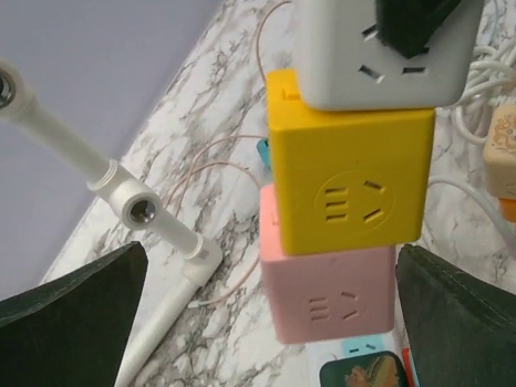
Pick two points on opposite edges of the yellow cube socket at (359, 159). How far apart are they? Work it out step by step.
Physical span ≈ 5.8 cm
Edge pixels: (271, 163), (430, 156)
Span in pixels = √((430 − 271)² + (163 − 156)²) = 159 px
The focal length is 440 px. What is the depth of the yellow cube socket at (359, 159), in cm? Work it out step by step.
Distance from the camera = focal length × physical span ÷ span in pixels = 440 × 5.8 ÷ 159 = 16.1 cm
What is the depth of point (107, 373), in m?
0.120
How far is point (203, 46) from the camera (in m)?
0.789
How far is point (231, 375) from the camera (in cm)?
43.4
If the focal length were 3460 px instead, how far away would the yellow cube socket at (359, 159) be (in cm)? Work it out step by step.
Distance from the camera = focal length × physical span ÷ span in pixels = 3460 × 5.8 ÷ 159 = 126.2 cm
